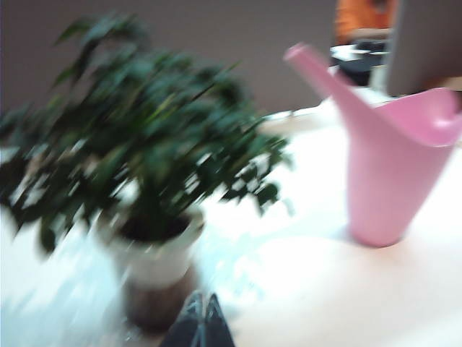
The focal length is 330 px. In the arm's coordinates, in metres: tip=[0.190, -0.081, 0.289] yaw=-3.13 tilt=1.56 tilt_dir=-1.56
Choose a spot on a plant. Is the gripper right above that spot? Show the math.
Plant: at (166, 123)
Spot straight below the gripper: below the image
Offset right in the image ~ -0.032 m
Offset up in the image ~ 0.111 m
Image right, in the arm's axes = (cos(yaw), sin(yaw)) = (cos(-3.13), sin(-3.13)) = (-1.000, -0.012)
Image up, in the arm's axes = (-sin(yaw), cos(yaw)) = (0.012, -1.000)
Move = offset right * image right + offset up * image up = -0.032 * (-1.000, -0.012) + 0.111 * (0.012, -1.000) = (0.033, -0.111) m
Goal = tip + move = (0.190, -0.081) + (0.033, -0.111) = (0.223, -0.192) m
Distance to move = sqrt(0.033**2 + (-0.111)**2) = 0.116 m
Lined up (within 0.02 m)? 0.116 >= 0.02, so no
